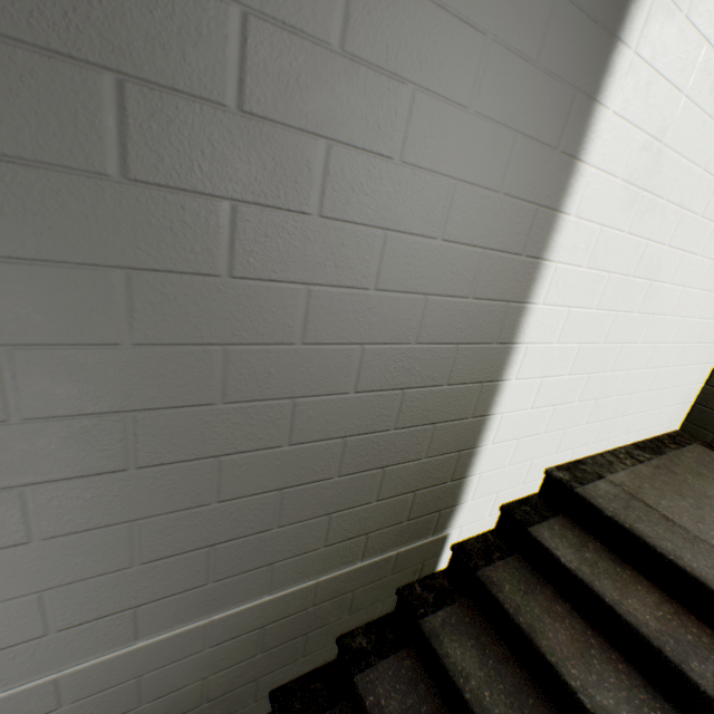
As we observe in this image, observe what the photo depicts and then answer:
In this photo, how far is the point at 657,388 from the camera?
2.39 metres

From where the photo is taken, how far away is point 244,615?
1.31 m

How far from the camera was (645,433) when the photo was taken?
103 inches

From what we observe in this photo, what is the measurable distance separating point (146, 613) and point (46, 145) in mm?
1246

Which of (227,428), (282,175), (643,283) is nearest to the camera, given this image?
(282,175)

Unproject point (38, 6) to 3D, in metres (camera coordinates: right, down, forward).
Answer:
(-0.49, -0.54, 0.55)

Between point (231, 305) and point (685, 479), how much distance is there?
2822mm

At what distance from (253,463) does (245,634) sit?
795 mm

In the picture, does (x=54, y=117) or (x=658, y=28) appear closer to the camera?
(x=54, y=117)

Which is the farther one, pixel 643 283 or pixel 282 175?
pixel 643 283

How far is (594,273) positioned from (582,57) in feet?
2.57

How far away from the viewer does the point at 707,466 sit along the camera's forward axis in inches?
94.7

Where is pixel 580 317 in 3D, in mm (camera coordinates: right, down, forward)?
(1004, -178, 1603)

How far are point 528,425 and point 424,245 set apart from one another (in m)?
1.16

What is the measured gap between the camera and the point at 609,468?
216 centimetres

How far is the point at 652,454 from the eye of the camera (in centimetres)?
243

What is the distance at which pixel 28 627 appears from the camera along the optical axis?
0.93m

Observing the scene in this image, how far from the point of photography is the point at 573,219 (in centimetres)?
132

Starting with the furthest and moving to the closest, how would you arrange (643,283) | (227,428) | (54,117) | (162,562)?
(643,283) > (162,562) > (227,428) > (54,117)

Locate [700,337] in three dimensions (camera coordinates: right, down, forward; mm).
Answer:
(2297, -131, 2391)

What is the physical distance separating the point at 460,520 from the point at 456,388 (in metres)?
0.83

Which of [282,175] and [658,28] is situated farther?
[658,28]

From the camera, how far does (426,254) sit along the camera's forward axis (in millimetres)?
1069
